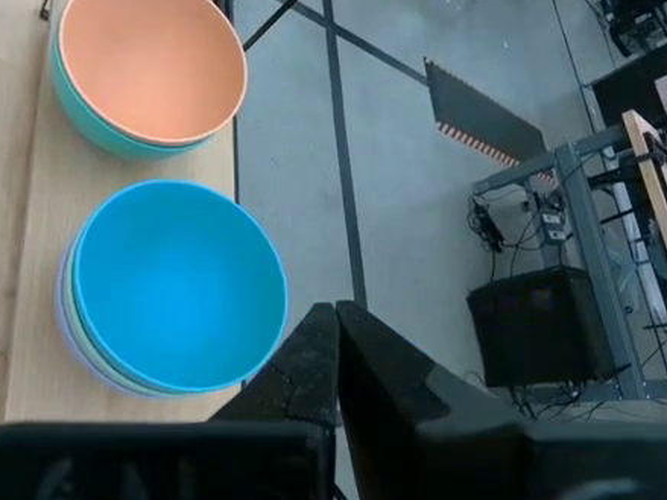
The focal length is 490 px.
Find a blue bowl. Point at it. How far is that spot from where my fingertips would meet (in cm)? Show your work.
Where the fingertips would meet: pixel (330, 322), depth ~ 10.9 cm
Blue bowl: pixel (181, 286), depth ~ 39.1 cm
Forward = object depth - fingertip depth = 39.1 - 10.9 = 28.2 cm
Right of the fingertips ~ -9.1 cm
Down from the fingertips ~ 1.9 cm
Distance = sqrt(forward**2 + right**2 + down**2) = sqrt(28.2**2 + (-9.1)**2 + 1.9**2) = 29.7 cm
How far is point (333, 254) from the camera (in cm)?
185.3
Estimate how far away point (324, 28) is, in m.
2.252
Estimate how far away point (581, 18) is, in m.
5.104
